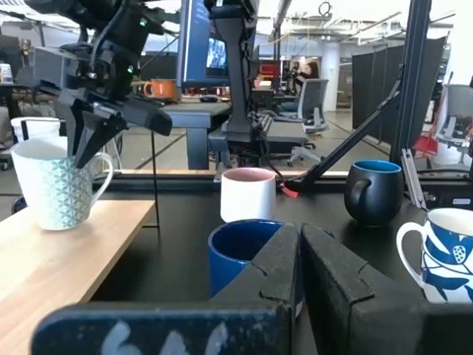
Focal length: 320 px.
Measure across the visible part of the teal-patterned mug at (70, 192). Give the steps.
Actual span ≈ 12.5 cm
Endpoints: (56, 137), (78, 223)
Span in pixels = √((78 − 56)² + (223 − 137)²) = 89 px
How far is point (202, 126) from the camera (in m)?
1.10
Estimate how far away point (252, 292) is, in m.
0.06
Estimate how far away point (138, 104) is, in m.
0.37
